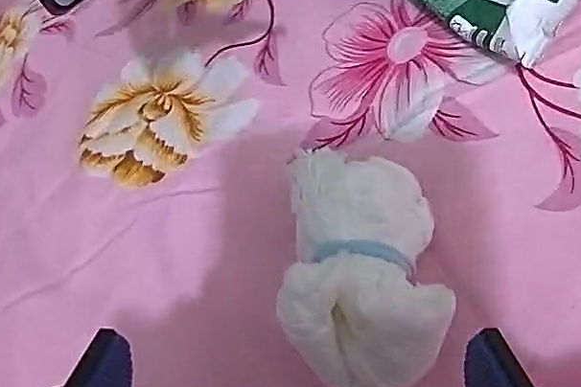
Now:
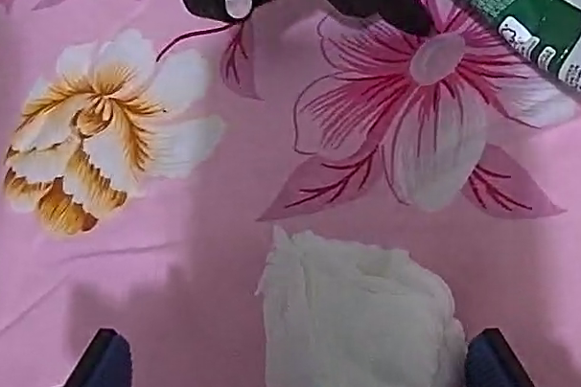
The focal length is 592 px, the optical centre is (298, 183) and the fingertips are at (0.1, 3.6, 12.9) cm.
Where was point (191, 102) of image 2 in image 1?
[233, 92]
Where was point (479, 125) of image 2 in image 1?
[438, 86]
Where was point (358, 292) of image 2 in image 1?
[357, 174]
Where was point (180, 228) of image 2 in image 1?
[228, 174]
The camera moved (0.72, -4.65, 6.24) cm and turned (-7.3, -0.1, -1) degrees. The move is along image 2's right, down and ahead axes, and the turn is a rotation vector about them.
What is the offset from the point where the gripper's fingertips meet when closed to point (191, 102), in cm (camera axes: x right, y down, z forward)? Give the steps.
Same point in image 1: (233, 92)
Lens distortion: small
Without the rotation = (233, 92) rotated by (7.3, 0.1, 1) degrees = (235, 12)
Disparity in y = 12 - 102 = -90 px
Pixels from centre = 12 - 183 = -171 px
Depth = (focal length * move down - pixels from centre * move ahead) / disparity = (592 * (-4.65) - (-171) * 6.24) / (-90) = (-2752.8 - (-1067.04)) / (-90) = -1685.76 / (-90) = 18.7 cm
Right of the camera = (x - centre x) * depth / focal length = (191 - 298) * 18.7 / 592 = -3.4 cm
Down from the camera = (y - centre y) * depth / focal length = (102 - 183) * 18.7 / 592 = -2.6 cm
From the fingertips = (right, down, depth) - fingertips = (-3.4, -2.6, 18.7) - (0.1, 3.6, 12.9) = (-3.5, -6.2, 5.8) cm
Between the fingers? no
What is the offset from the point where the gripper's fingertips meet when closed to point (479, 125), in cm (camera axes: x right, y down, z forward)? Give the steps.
Same point in image 1: (438, 86)
Lens distortion: small
Without the rotation = (438, 86) rotated by (7.3, 0.1, 1) degrees = (446, 9)
Disparity in y = 9 - 125 = -116 px
Pixels from centre = 9 - 183 = -174 px
Depth = (focal length * move down - pixels from centre * move ahead) / disparity = (592 * (-4.65) - (-174) * 6.24) / (-116) = (-2752.8 - (-1085.76)) / (-116) = -1667.04 / (-116) = 14.4 cm
Right of the camera = (x - centre x) * depth / focal length = (479 - 298) * 14.4 / 592 = 4.4 cm
Down from the camera = (y - centre y) * depth / focal length = (125 - 183) * 14.4 / 592 = -1.4 cm
From the fingertips = (right, down, depth) - fingertips = (4.4, -1.4, 14.4) - (0.1, 3.6, 12.9) = (4.3, -5.0, 1.5) cm
Between the fingers? no
